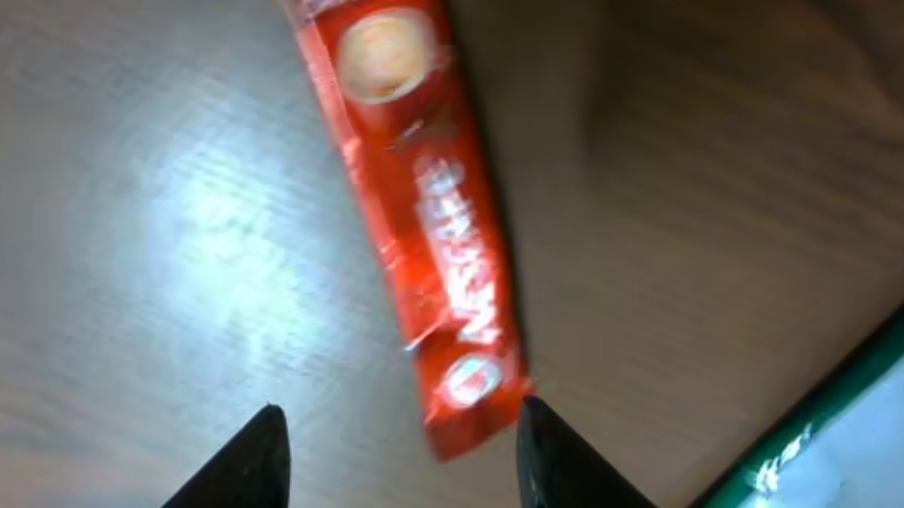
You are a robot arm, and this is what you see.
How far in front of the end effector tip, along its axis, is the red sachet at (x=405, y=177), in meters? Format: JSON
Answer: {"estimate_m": 0.05}
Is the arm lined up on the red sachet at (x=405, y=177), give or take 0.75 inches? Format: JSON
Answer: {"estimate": false}
